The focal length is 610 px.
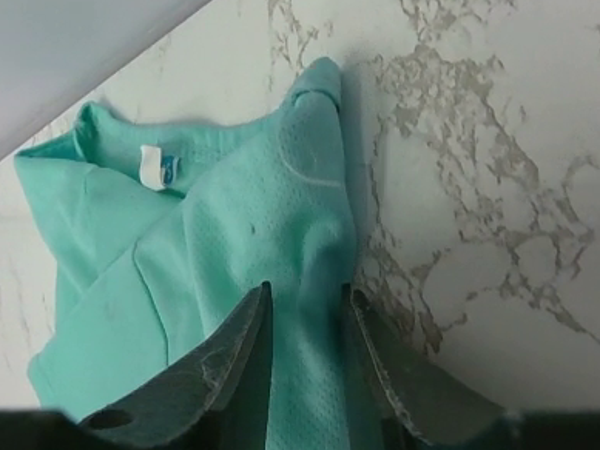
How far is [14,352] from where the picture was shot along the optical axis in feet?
1.35

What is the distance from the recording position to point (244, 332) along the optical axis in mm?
113

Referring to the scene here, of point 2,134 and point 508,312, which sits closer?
point 508,312

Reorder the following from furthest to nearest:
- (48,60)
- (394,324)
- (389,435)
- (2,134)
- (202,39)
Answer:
1. (2,134)
2. (48,60)
3. (202,39)
4. (394,324)
5. (389,435)

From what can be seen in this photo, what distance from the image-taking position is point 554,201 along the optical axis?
4.39 inches

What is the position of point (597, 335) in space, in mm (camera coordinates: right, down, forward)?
(53, 20, 106)

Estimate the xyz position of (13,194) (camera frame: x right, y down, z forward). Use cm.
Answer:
(-19.1, -2.0, 40.4)

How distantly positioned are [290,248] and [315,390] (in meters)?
0.04

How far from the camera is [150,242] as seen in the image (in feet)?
0.70

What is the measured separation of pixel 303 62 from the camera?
6.61 inches

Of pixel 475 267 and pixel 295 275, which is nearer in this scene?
pixel 475 267

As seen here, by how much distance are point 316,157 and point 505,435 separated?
0.12m

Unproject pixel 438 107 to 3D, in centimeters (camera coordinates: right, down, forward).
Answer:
(3.1, -2.6, 13.2)

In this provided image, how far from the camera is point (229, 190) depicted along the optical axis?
169mm

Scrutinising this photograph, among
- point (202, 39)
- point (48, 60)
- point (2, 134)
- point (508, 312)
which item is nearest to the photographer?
point (508, 312)

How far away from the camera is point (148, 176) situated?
0.23m

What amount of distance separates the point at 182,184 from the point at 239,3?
0.06 meters

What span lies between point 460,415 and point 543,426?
41 millimetres

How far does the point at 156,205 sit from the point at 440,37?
13.0 centimetres

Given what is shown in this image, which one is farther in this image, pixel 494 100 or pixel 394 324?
pixel 394 324

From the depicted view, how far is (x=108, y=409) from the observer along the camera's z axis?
0.256 ft

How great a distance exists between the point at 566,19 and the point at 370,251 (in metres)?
0.07

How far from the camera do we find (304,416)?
0.15 meters
